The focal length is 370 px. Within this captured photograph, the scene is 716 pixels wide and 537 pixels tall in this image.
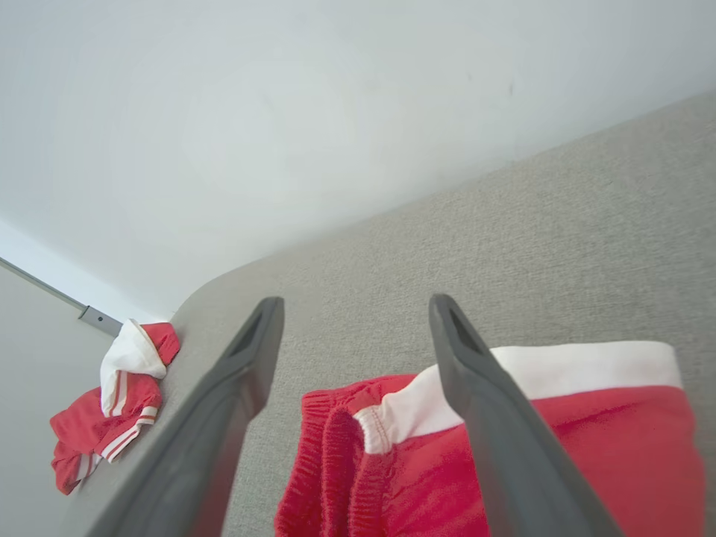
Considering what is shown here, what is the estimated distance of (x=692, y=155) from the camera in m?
0.22

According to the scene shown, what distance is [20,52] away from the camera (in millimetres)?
551

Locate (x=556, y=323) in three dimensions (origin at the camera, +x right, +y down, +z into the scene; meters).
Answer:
(0.110, 0.030, 0.197)

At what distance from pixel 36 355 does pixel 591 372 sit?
1.22 meters

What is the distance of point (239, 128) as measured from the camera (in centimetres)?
55.3

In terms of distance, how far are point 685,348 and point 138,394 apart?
524mm

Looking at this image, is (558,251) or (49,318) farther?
(49,318)

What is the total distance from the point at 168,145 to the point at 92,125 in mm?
139

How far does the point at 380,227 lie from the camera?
0.42 meters

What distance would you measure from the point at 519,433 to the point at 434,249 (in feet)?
0.87

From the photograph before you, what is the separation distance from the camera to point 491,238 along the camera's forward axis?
28.4 cm

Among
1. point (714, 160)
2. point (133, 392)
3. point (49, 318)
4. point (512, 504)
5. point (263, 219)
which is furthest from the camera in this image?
point (49, 318)

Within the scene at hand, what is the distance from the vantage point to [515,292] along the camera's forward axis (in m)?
0.23

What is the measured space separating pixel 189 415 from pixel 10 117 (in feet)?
2.90

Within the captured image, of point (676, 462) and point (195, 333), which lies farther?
point (195, 333)

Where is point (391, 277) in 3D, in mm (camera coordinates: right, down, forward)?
(31, 9, 331)

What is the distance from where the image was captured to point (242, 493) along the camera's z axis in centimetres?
26.6

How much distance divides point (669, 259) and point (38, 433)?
4.056ft

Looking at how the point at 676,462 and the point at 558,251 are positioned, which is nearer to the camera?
the point at 676,462

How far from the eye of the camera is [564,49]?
0.37m

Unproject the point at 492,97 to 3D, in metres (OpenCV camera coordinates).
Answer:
(0.154, -0.195, 0.425)

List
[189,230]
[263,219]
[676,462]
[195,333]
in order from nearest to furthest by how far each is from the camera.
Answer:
[676,462] → [195,333] → [263,219] → [189,230]

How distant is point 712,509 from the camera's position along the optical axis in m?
0.11
